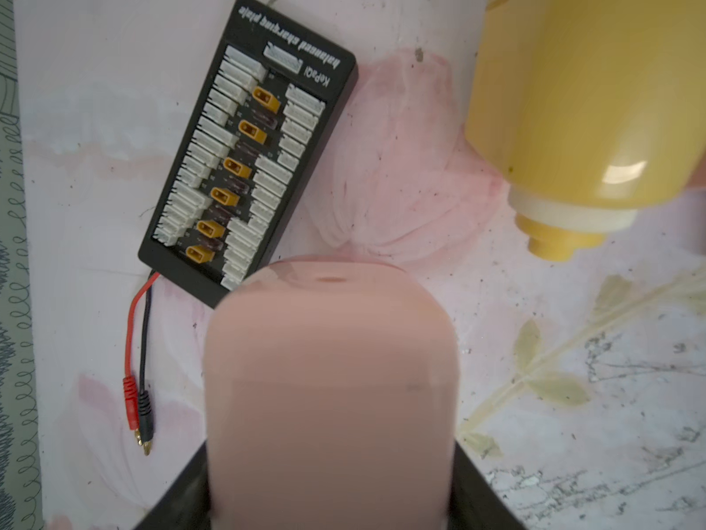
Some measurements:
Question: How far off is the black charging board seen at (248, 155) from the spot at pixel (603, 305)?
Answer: 19.3 cm

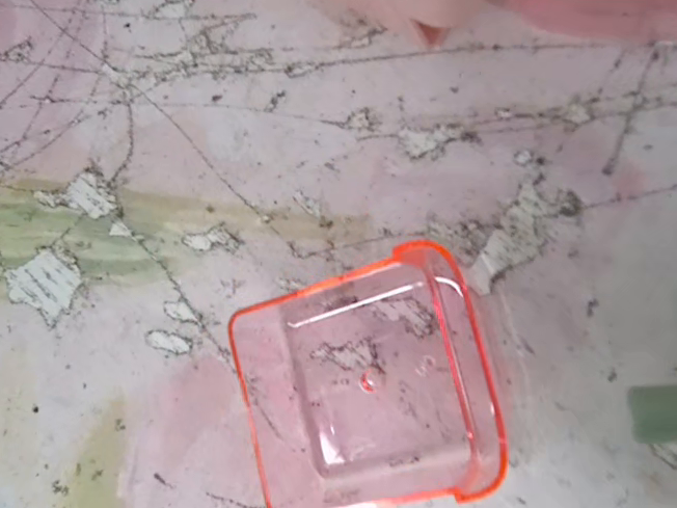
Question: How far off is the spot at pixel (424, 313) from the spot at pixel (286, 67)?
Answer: 7.9 cm

